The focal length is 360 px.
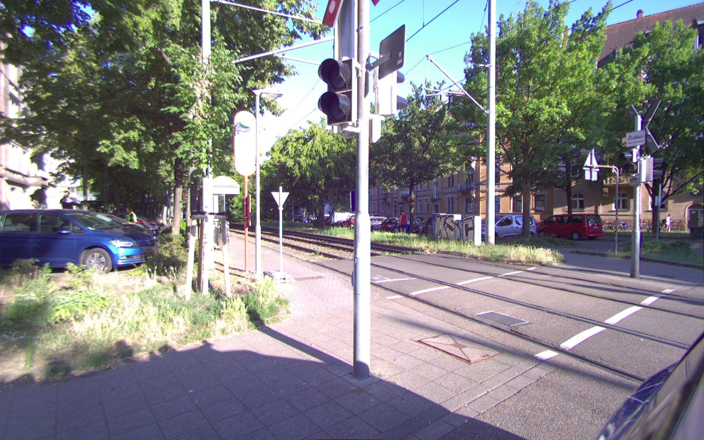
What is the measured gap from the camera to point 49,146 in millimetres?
28546

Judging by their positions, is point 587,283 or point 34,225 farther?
point 34,225

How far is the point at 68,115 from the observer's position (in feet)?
55.1

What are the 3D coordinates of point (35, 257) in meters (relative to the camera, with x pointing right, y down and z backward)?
(-7.53, 0.96, -8.79)

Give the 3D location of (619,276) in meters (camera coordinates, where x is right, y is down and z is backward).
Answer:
(6.47, 1.38, -8.64)

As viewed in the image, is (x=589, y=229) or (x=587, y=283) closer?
(x=587, y=283)

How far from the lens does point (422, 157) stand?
2862 centimetres

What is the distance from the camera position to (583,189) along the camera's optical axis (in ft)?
131

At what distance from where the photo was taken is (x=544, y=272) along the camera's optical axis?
9.35 metres

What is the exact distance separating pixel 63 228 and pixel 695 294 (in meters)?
13.5

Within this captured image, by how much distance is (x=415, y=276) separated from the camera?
872 centimetres

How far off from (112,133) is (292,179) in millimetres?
19579

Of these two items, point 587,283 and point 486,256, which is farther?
point 486,256

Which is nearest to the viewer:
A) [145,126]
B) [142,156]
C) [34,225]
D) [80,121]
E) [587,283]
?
[587,283]

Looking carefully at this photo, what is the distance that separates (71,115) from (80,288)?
595 inches

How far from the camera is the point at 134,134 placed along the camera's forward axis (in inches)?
533

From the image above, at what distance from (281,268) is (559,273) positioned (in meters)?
7.03

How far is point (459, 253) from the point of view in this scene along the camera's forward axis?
1326 centimetres

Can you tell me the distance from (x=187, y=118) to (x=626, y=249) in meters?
17.3

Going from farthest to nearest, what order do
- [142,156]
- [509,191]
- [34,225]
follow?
[509,191], [142,156], [34,225]

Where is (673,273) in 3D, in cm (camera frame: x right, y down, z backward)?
(848, 144, -946)

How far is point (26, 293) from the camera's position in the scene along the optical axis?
4.72 metres

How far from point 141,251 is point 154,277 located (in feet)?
6.23
